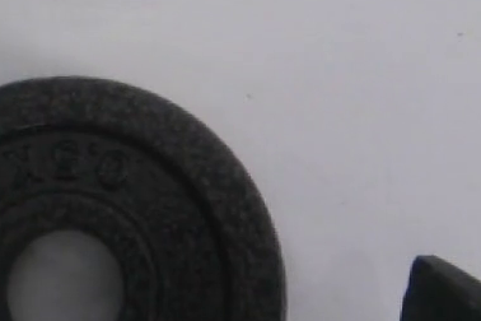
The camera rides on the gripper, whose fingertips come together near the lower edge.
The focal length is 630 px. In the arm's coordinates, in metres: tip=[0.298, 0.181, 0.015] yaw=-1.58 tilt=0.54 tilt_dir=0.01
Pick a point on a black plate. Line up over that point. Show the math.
Black plate: at (174, 178)
Where the gripper would land: (167, 313)
Offset right in the picture ≈ 0.001 m
Offset up in the picture ≈ 0.025 m
Picture right, in the arm's axes = (cos(yaw), sin(yaw)) = (cos(-1.58), sin(-1.58)) = (-0.009, -1.000)
Picture up, in the arm's axes = (-sin(yaw), cos(yaw)) = (1.000, -0.009)
Move = offset right × picture right + offset up × picture up = 0.001 × (-0.009, -1.000) + 0.025 × (1.000, -0.009) = (0.025, -0.001) m
Target = tip + move = (0.298, 0.181) + (0.025, -0.001) = (0.323, 0.180) m
Distance to move = √(0.025² + (-0.001)²) = 0.025 m
Already lined up (within 0.02 m)? 0.025 ≥ 0.02, so no
